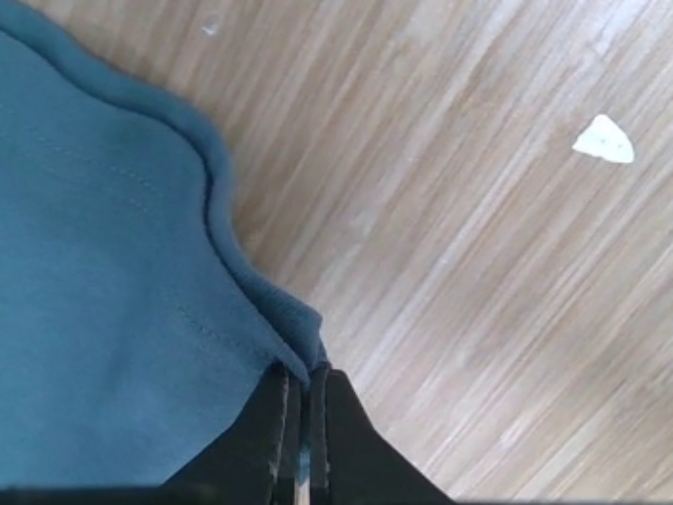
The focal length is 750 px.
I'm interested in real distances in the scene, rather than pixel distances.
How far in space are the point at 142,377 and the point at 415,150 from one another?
0.094 metres

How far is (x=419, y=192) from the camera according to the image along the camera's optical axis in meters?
0.176

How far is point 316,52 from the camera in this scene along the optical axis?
0.533 ft

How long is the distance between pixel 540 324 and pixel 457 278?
2.5 centimetres

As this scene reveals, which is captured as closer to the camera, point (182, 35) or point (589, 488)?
point (182, 35)

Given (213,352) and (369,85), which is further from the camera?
(213,352)

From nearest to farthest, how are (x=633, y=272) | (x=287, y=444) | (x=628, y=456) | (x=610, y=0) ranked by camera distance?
(x=287, y=444)
(x=610, y=0)
(x=633, y=272)
(x=628, y=456)

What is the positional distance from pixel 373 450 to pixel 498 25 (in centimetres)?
9.9

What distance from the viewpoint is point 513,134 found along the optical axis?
0.169 m

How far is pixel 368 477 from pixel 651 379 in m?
0.135

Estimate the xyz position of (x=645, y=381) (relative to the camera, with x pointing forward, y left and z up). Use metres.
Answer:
(0.197, -0.082, -0.034)

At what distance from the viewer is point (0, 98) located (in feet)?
0.550

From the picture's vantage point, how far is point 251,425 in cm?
10.7

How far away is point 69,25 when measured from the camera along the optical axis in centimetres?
16.2

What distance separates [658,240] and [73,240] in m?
0.141

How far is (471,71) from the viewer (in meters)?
0.163

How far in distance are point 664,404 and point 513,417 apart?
0.132ft

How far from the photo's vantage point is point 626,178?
17.2 centimetres

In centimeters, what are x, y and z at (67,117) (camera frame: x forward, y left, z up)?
(17.0, 6.1, 3.0)

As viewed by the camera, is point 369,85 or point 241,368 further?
point 241,368

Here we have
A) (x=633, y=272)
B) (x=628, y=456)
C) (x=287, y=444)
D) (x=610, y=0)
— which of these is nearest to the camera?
(x=287, y=444)

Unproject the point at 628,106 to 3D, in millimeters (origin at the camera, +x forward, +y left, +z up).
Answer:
(165, -63, 31)

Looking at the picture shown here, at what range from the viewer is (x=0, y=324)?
7.73 inches
